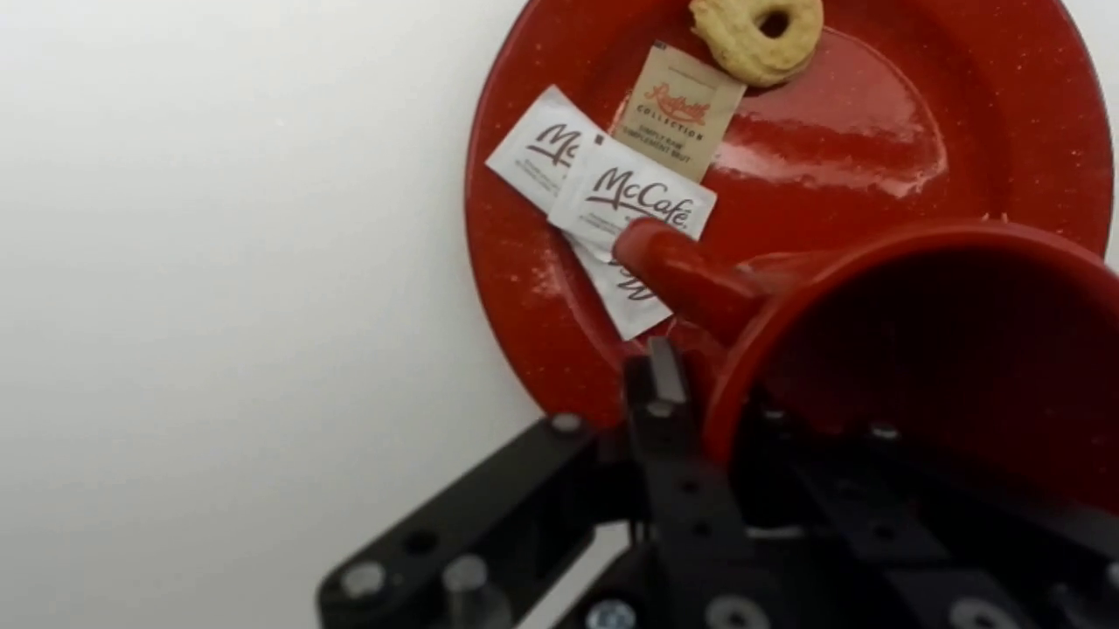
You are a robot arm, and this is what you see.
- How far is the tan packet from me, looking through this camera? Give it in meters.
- 0.266 metres
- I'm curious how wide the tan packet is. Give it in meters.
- 0.042 metres
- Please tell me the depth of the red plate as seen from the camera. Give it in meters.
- 0.261 metres
